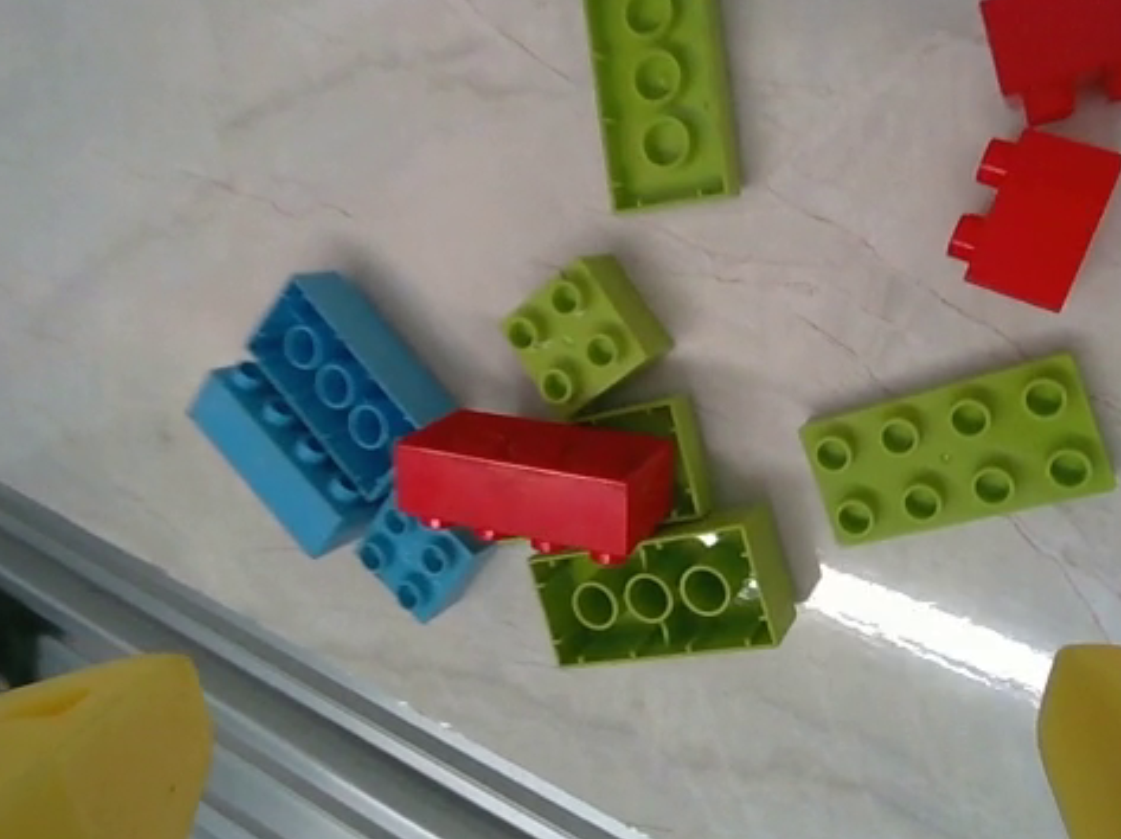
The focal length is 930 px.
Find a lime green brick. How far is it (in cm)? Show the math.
Position in the image: (1003, 442)
Edges: (820, 493), (1092, 419)
Apparent size = sqrt((1092 - 820)^2 + (493 - 419)^2) = 282 px
True size ≈ 6.2 cm
Depth = focal length * true size / apparent size = 930 * 6.2 / 282 = 20.4 cm
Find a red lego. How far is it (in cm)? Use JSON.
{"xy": [1098, 20], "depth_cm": 17.0}
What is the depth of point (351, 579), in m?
0.310
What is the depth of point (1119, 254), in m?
0.201
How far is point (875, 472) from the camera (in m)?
0.221
